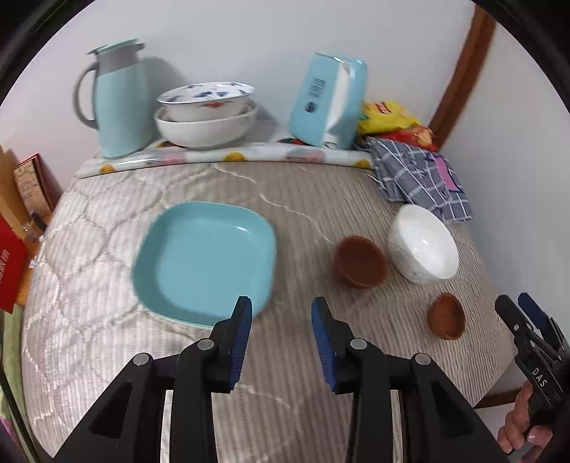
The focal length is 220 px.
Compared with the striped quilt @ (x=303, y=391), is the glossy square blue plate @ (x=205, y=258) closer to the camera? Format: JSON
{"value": false}
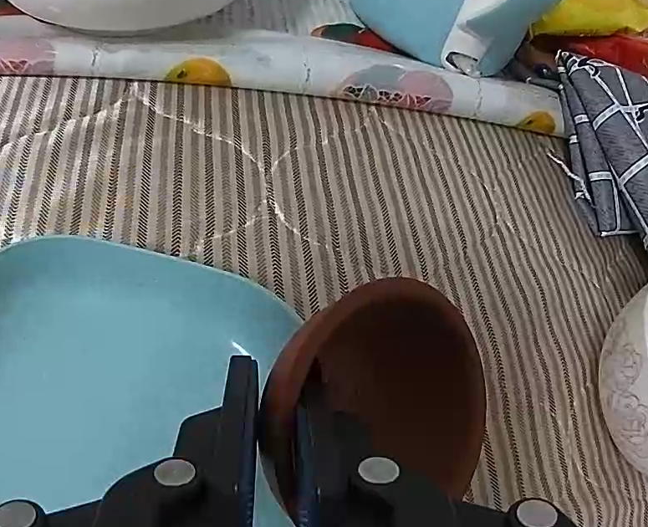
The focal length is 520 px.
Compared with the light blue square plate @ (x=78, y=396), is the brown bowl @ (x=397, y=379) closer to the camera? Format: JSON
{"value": true}
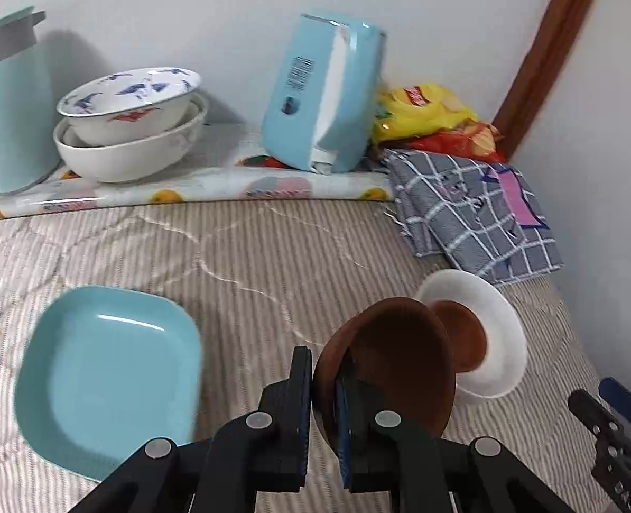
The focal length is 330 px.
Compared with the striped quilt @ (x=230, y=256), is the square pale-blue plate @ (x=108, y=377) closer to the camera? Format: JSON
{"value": true}
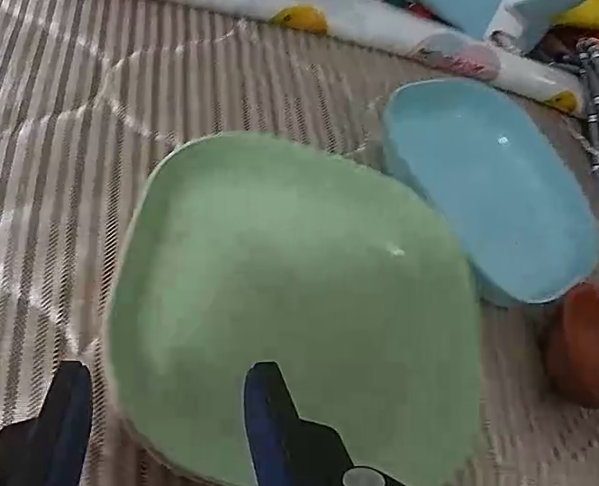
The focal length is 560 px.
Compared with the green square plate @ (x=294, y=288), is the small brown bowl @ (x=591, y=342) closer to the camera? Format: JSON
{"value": false}
